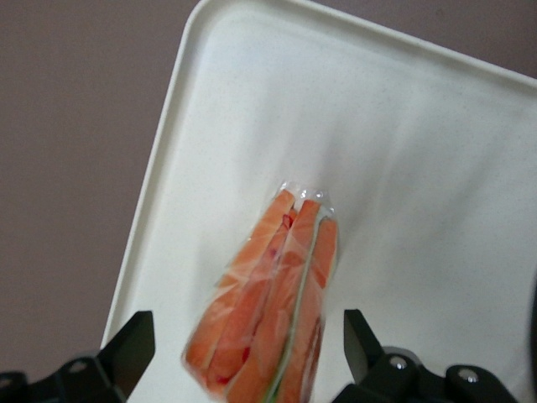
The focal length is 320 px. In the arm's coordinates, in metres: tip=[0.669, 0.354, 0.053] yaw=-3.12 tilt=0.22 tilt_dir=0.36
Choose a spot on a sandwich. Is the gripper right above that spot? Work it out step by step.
Sandwich: at (273, 316)
Spot straight below the gripper: (251, 313)
Gap right in the image ≈ 0.016 m
Gap up in the image ≈ 0.015 m
Image right, in the arm's axes = (cos(yaw), sin(yaw)) = (cos(-3.12), sin(-3.12)) = (-1.000, -0.022)
Image up, in the arm's axes = (-sin(yaw), cos(yaw)) = (0.022, -1.000)
Move = gap right × image right + gap up × image up = 0.016 × (-1.000, -0.022) + 0.015 × (0.022, -1.000) = (-0.016, -0.015) m
Target = tip + move = (0.669, 0.354) + (-0.016, -0.015) = (0.653, 0.339) m
Length of the move = √((-0.016)² + (-0.015)²) = 0.022 m
Lined up (within 0.02 m)? 0.022 ≥ 0.02, so no
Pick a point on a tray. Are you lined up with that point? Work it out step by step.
Tray: at (419, 167)
Spot straight below the gripper: (251, 313)
Gap right in the image ≈ 0.083 m
Gap up in the image ≈ 0.064 m
Image right, in the arm's axes = (cos(yaw), sin(yaw)) = (cos(-3.12), sin(-3.12)) = (-1.000, -0.022)
Image up, in the arm's axes = (-sin(yaw), cos(yaw)) = (0.022, -1.000)
Move = gap right × image right + gap up × image up = 0.083 × (-1.000, -0.022) + 0.064 × (0.022, -1.000) = (-0.082, -0.066) m
Target = tip + move = (0.669, 0.354) + (-0.082, -0.066) = (0.587, 0.288) m
Length of the move = √((-0.082)² + (-0.066)²) = 0.105 m
Lined up (within 0.02 m)? 0.105 ≥ 0.02, so no
